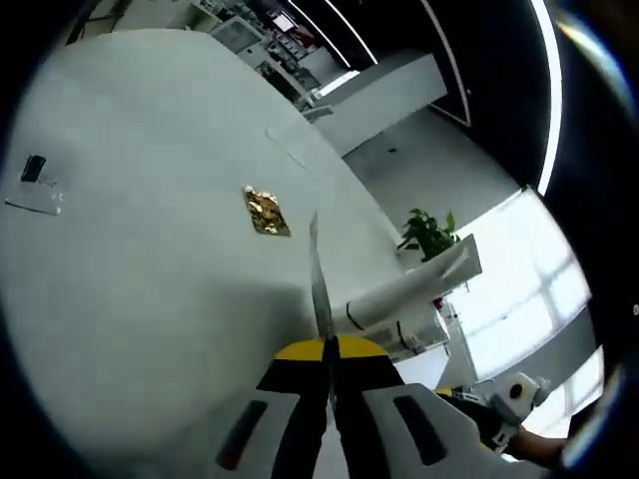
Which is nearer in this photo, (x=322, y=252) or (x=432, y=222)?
(x=322, y=252)

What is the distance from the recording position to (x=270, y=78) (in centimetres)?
248.8

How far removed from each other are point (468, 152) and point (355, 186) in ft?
8.813

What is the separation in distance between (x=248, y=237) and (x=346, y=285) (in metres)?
0.195

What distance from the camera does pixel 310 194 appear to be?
1.369 feet

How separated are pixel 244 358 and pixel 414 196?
9.854ft

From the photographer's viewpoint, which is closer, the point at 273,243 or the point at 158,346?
the point at 158,346

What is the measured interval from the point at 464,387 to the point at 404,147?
11.619 feet

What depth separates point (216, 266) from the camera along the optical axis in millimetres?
155

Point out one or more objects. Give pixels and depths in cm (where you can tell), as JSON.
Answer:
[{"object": "thin blade", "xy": [320, 289]}, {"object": "gold foil packet", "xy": [266, 210], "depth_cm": 25.5}]

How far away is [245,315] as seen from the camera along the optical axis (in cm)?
15.4

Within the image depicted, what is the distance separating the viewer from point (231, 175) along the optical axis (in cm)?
23.0

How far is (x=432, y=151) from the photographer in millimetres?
2795

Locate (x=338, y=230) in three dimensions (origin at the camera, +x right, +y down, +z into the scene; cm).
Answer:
(3.4, -2.0, 45.3)

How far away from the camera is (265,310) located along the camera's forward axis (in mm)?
175

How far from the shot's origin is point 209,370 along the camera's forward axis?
10.3 cm

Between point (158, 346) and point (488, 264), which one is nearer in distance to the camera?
point (158, 346)

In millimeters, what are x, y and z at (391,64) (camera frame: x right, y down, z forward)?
(986, -2519, 2136)
